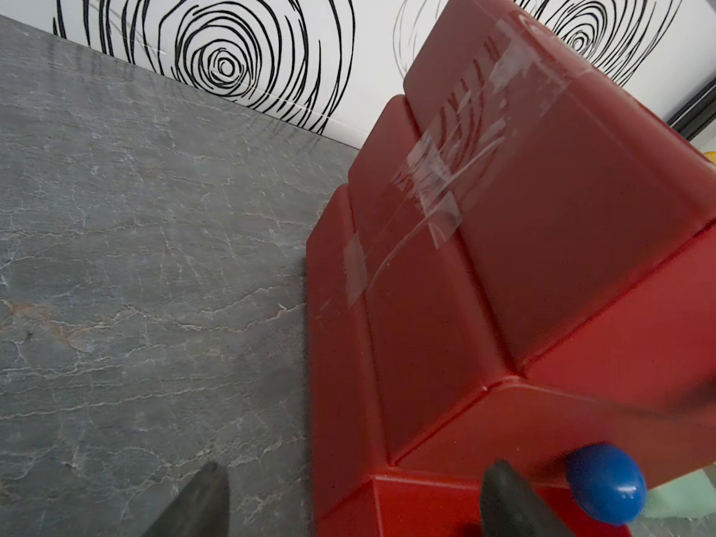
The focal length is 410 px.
depth to the spot at x=652, y=247 (cm) = 11.0
more distant: the spot at x=278, y=423 or the spot at x=326, y=496 = spot at x=278, y=423
depth at the spot at x=53, y=210 (cm) = 25.9
estimated 3D distance, the spot at x=278, y=423 to the spot at x=405, y=209 (cm) = 14.1
real distance the spot at x=567, y=190 to the spot at x=326, y=496 (cm) = 18.0
